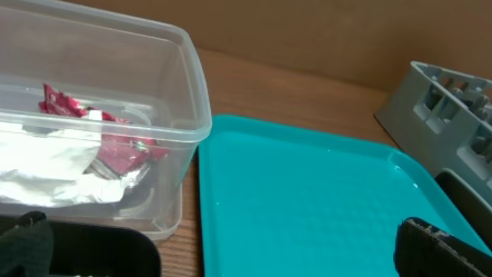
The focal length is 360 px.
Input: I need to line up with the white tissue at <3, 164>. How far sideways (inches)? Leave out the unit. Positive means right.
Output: -6.0
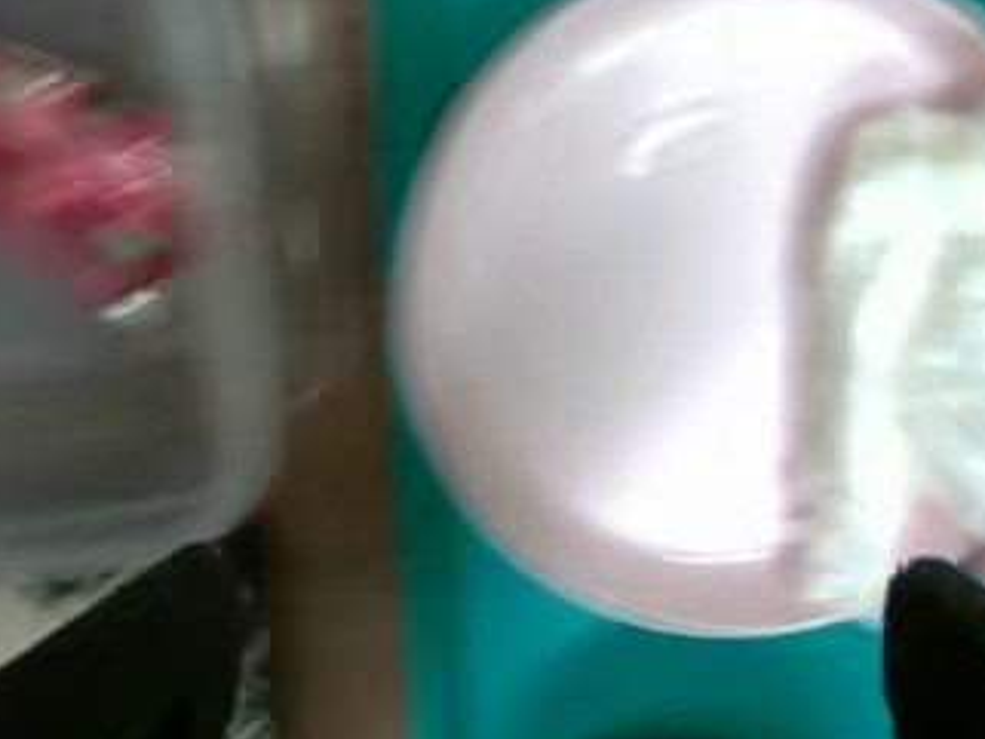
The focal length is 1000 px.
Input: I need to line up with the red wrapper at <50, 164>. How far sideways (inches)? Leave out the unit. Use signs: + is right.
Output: -4.5
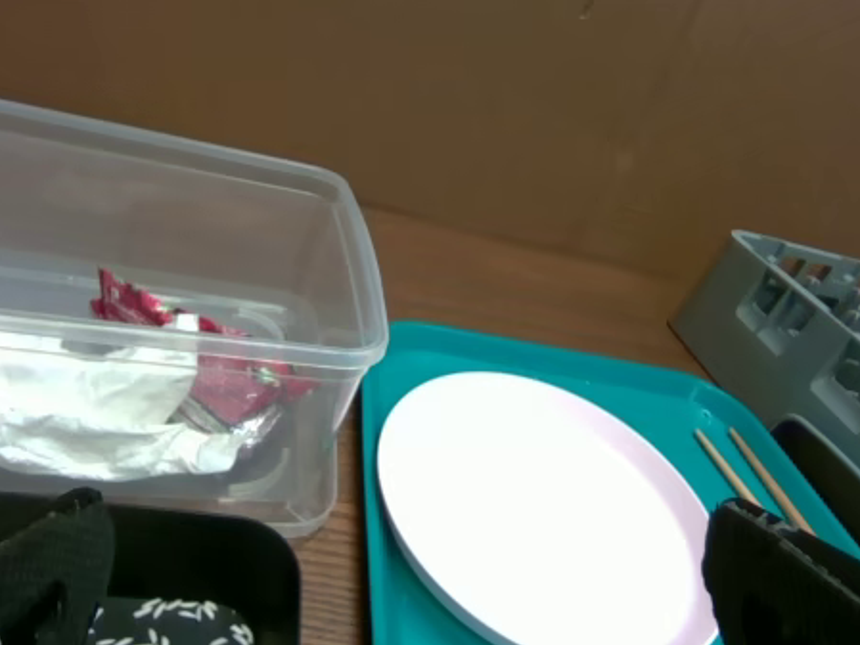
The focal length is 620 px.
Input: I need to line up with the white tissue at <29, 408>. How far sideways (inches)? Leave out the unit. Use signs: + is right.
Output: -6.0
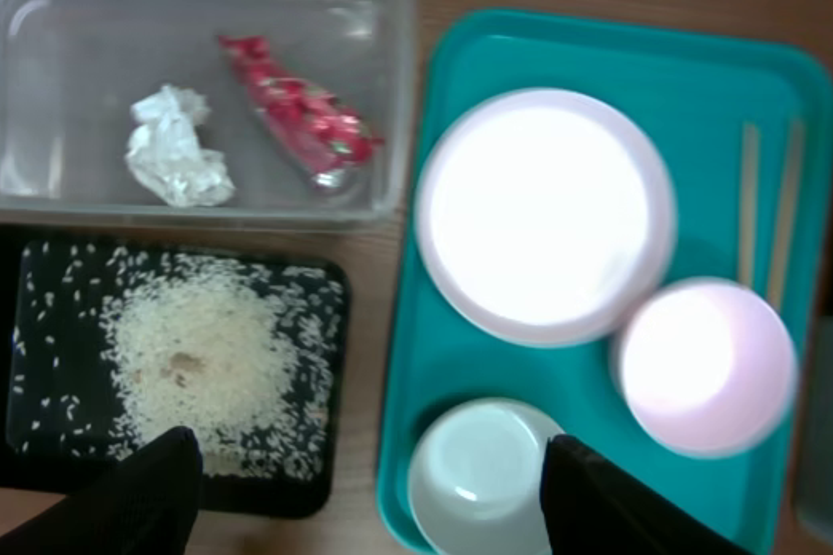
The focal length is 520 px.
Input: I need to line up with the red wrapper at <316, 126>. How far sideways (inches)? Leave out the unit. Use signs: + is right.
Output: -1.5
